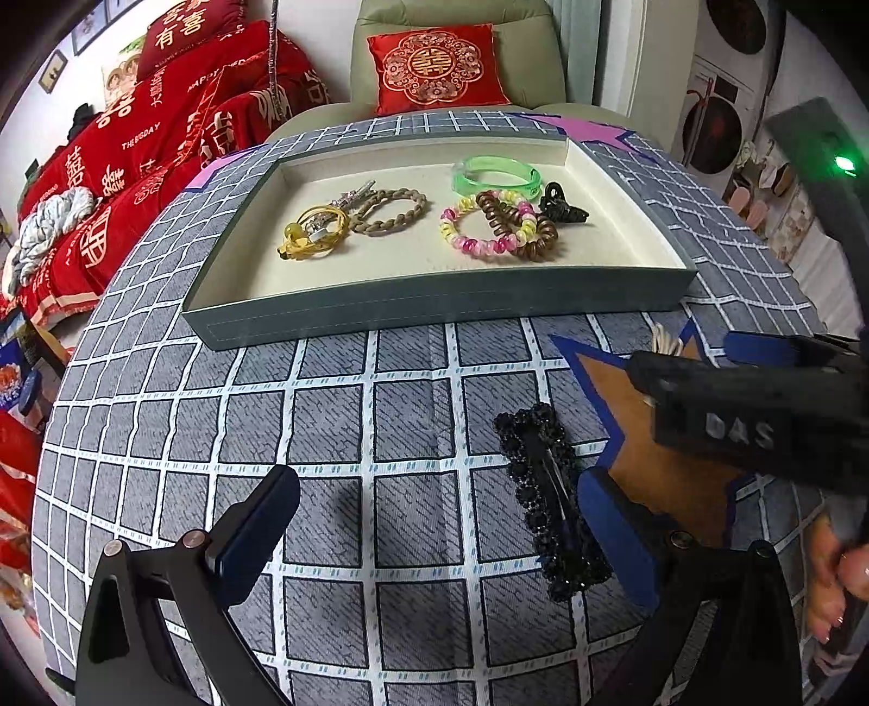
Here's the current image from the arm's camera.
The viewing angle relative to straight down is 35°.
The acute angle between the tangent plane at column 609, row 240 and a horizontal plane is 1°.
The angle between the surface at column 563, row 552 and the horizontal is 10°.
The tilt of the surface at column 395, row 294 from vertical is 3°.
